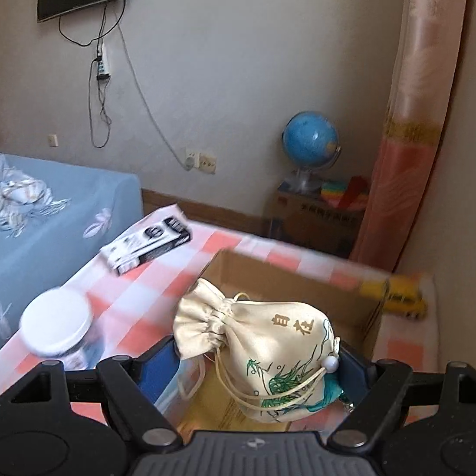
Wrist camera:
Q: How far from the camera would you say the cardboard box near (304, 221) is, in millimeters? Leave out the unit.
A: 1147
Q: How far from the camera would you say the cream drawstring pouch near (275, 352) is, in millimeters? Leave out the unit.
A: 129
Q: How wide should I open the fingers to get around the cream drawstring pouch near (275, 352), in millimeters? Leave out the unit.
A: 69
